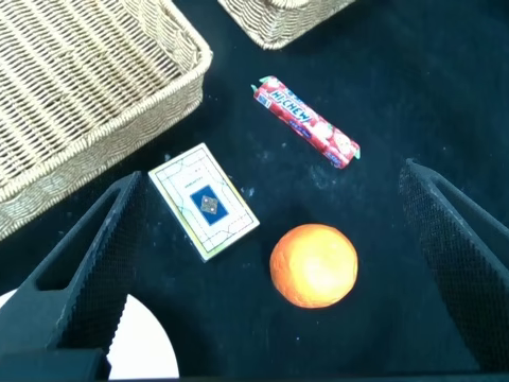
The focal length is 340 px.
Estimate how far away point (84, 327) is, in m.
0.075
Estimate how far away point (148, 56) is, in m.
0.355
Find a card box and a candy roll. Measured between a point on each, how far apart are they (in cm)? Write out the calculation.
Card box: at (203, 200), depth: about 31.1 cm
Candy roll: at (306, 108), depth: about 36.3 cm
Difference in the image plane: about 14.1 cm
Depth difference = 36.3 - 31.1 = 5.2 cm
Total distance = sqrt(difference in the image plane^2 + depth difference^2) = sqrt(14.1^2 + 5.2^2) = 15.0 cm
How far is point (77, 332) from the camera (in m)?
0.072
